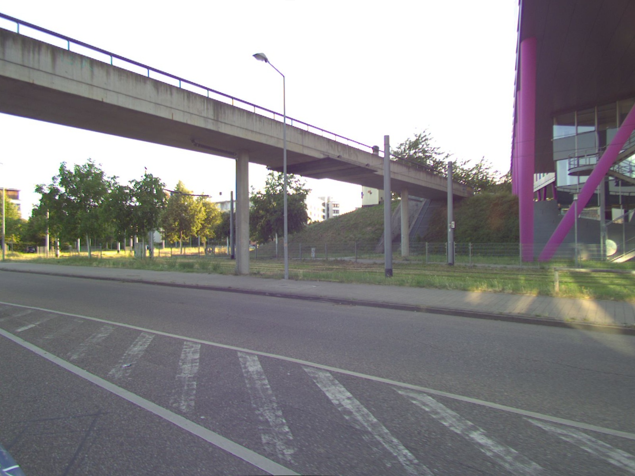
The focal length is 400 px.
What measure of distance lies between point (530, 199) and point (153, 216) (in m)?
23.6

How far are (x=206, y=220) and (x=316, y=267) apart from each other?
3629 cm

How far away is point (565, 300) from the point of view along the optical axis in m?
10.6

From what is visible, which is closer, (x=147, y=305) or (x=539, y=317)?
(x=539, y=317)

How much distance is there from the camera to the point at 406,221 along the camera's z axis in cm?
3381

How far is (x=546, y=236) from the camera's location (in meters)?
32.8

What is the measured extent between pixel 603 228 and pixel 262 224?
87.7 feet

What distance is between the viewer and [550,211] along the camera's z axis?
114 feet

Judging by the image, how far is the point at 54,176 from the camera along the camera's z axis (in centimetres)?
2798

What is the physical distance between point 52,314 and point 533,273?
2077cm

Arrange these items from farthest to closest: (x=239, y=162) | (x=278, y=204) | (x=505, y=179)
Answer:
(x=505, y=179) → (x=278, y=204) → (x=239, y=162)

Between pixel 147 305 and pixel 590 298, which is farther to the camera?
pixel 590 298

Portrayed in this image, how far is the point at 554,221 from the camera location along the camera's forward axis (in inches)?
1324

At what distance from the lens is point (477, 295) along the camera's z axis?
11541 mm

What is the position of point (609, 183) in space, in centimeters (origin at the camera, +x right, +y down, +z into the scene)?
(2179, -394, 3118)

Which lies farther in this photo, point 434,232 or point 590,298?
point 434,232

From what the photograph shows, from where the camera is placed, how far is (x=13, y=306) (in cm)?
919

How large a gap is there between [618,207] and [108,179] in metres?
40.5

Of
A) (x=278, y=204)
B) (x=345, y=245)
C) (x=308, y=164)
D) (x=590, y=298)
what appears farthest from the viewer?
(x=345, y=245)

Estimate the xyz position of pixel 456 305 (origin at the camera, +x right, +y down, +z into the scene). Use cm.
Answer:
(339, 161, 995)

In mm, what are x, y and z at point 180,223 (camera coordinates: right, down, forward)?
(-19479, -1941, 55232)

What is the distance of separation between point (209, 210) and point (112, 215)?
38457 millimetres

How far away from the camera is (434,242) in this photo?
37.0m
